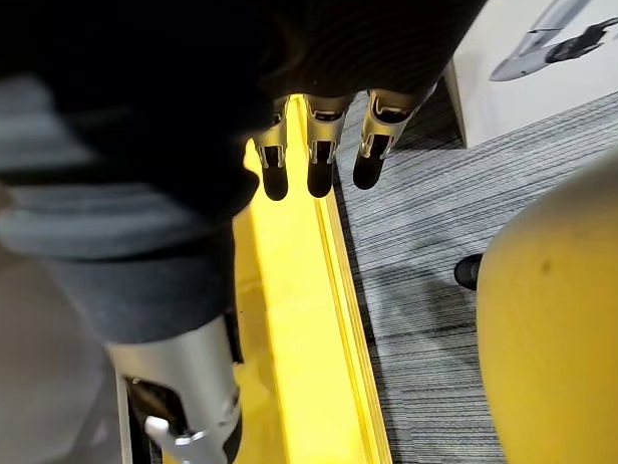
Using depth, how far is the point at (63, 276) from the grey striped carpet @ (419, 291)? 58.4 cm
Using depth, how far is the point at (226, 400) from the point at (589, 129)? 61.4 cm
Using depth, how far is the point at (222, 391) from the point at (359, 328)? 41.0 cm
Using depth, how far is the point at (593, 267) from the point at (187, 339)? 14.8 cm
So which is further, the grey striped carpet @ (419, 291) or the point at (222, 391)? the grey striped carpet @ (419, 291)
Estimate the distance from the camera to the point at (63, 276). 5.7 cm
